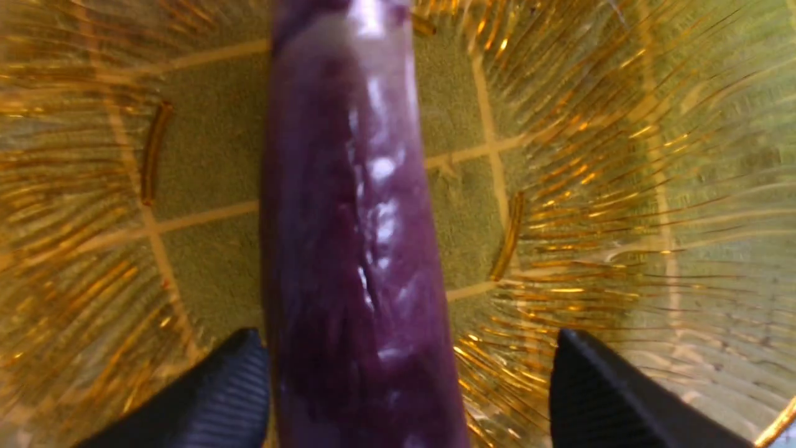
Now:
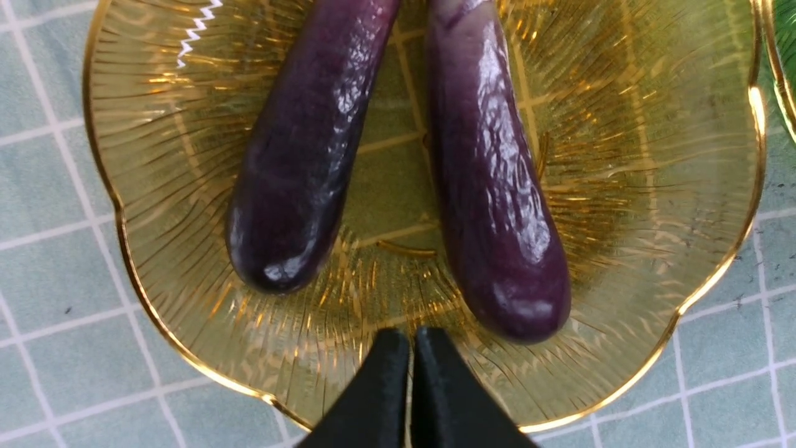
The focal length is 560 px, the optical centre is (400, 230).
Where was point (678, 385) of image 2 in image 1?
out of view
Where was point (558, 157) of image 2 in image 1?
[536, 228]
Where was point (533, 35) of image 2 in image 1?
[503, 44]
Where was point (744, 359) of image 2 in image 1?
out of view
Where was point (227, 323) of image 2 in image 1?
out of view
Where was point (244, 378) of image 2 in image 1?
out of view
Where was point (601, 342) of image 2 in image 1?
out of view
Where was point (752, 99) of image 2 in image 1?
out of view
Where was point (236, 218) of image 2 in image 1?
out of view
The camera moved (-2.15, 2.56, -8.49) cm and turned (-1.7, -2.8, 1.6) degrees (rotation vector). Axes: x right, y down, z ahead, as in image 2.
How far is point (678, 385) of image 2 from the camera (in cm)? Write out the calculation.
In image 1: out of view, so can't triangulate
Depth by eye ≈ 27.9 cm
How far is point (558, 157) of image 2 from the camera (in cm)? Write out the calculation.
In image 1: (536, 228)
Lens distortion: small
Corrected for the turn = (536, 228) rotated by (1.7, 2.8, -1.6) degrees = (565, 207)
Parallax in y = 207 - 157 = 50 px
Pixels from centre = 207 - 230 = -23 px
Depth = (focal length · move down - pixels from centre · move ahead) / parallax = (560 · 2.56 - (-23) · (-8.49)) / 50 = (1433.6 - 195.27) / 50 = 1238.33 / 50 = 24.8 cm
